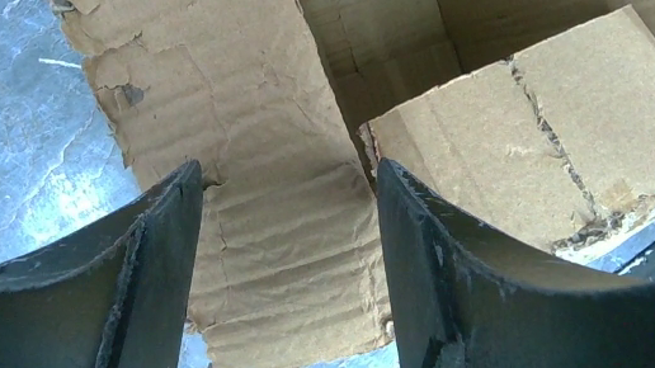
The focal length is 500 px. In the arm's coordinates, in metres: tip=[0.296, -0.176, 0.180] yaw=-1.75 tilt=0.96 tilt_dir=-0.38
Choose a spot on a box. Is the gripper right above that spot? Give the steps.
Box: pixel (241, 39)
Where the gripper would land: (288, 175)
Gap right in the picture ≈ -0.014 m
Gap up in the picture ≈ 0.039 m
Picture right, in the arm's axes = (cos(yaw), sin(yaw)) = (cos(-1.75), sin(-1.75)) = (-0.178, -0.984)
Picture up, in the arm's axes = (-sin(yaw), cos(yaw)) = (0.984, -0.178)
Move = gap right × picture right + gap up × picture up = -0.014 × (-0.178, -0.984) + 0.039 × (0.984, -0.178) = (0.041, 0.007) m
Target = tip + move = (0.296, -0.176) + (0.041, 0.007) = (0.337, -0.169) m
Length of the move = √(0.041² + 0.007²) = 0.042 m
Lined up (within 0.02 m)? 0.042 ≥ 0.02, so no
